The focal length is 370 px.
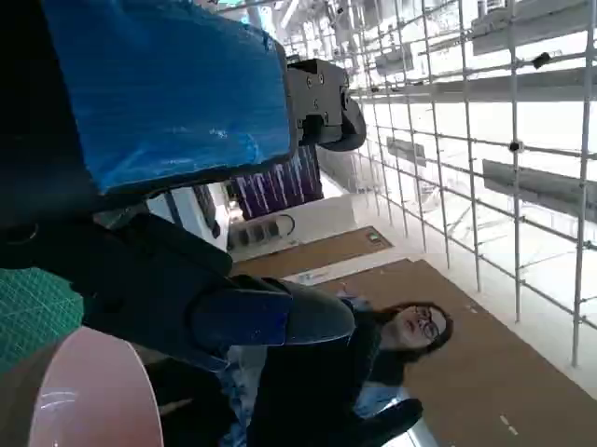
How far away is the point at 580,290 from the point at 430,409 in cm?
141.1

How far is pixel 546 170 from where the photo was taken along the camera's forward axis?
8.842ft

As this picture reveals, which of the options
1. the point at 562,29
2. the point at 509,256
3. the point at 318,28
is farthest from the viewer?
the point at 318,28

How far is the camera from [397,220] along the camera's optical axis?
4821 millimetres

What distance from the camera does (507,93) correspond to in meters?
2.84

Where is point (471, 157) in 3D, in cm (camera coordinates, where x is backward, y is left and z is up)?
(-342.0, -163.8, 64.1)

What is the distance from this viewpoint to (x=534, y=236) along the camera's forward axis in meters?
2.93

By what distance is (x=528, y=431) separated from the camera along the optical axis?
73.78 inches

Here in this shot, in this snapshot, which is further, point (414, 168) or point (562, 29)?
point (414, 168)

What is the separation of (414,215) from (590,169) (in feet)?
7.21

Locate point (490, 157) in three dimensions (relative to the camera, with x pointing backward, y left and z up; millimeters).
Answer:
(-3224, -1711, 605)

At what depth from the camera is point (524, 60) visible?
260.6 cm

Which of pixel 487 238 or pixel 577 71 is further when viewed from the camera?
pixel 487 238

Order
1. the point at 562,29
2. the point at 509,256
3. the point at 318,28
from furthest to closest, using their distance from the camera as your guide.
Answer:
the point at 318,28 > the point at 509,256 > the point at 562,29

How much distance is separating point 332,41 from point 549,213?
10.931 ft

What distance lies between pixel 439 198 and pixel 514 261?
112.9cm

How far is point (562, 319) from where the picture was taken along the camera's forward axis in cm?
261.3

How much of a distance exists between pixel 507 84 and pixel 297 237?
2832 millimetres

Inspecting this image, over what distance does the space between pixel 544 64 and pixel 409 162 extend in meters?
2.04

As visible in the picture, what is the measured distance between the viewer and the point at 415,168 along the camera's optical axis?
4.33m

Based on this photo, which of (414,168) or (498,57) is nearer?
(498,57)

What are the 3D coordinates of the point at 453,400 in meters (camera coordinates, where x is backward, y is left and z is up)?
(-2.120, -0.915, -1.025)

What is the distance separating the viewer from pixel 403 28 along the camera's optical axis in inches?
154.24
